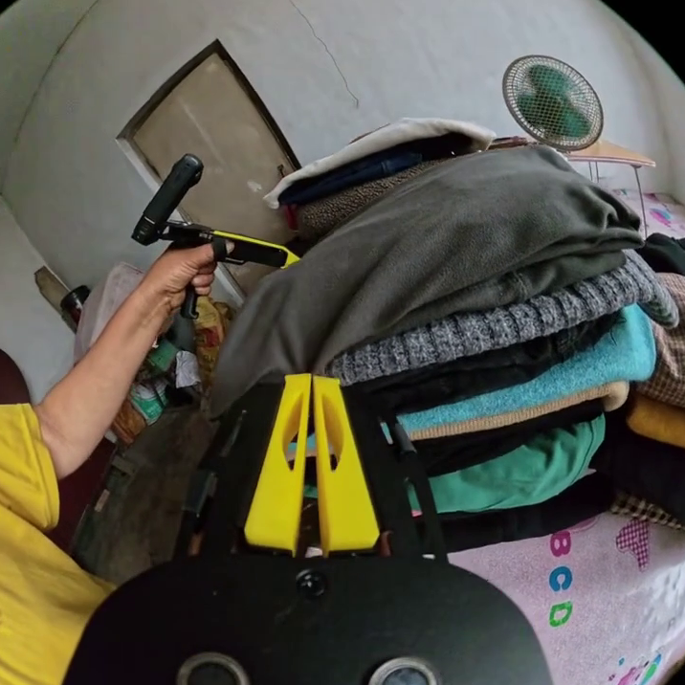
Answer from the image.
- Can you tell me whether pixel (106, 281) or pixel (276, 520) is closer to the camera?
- pixel (276, 520)
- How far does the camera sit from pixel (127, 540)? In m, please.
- roughly 1.46 meters
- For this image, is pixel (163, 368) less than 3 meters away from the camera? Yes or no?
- yes
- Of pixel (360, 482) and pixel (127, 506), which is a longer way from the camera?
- pixel (127, 506)
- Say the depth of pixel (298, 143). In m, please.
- roughly 1.53 meters
